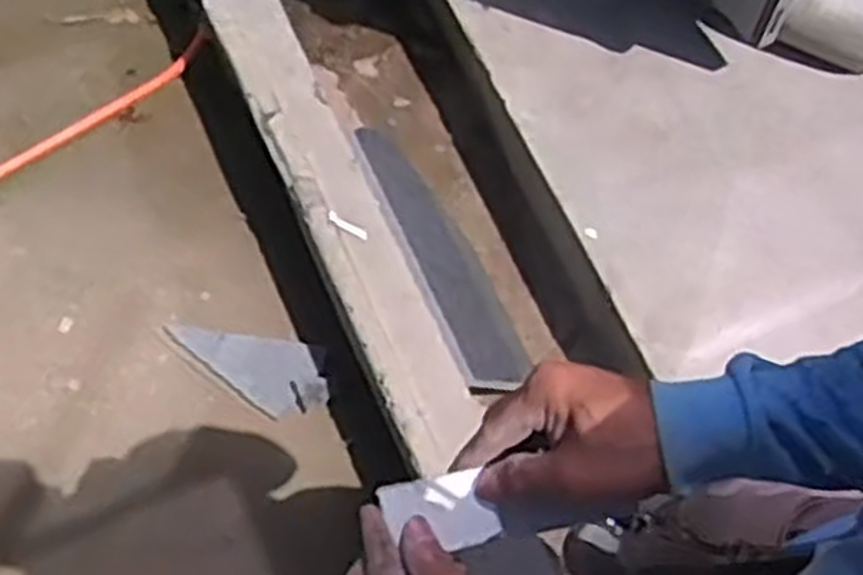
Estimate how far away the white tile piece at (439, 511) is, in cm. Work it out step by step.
Opposite edges: (387, 528), (494, 506)
True size: about 5.9 cm
Size in pixels = sqrt((494 - 387)^2 + (528 - 506)^2) = 109 px
Focal length: about 980 px
Distance from the camera = focal length * true size / size in pixels = 980 * 5.9 / 109 = 53.0 cm
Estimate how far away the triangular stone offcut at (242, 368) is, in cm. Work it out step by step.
Opposite edges: (164, 332), (323, 355)
True size: about 28.1 cm
Size in pixels = sqrt((323 - 164)^2 + (355 - 332)^2) = 161 px
Distance from the camera = focal length * true size / size in pixels = 980 * 28.1 / 161 = 171.0 cm
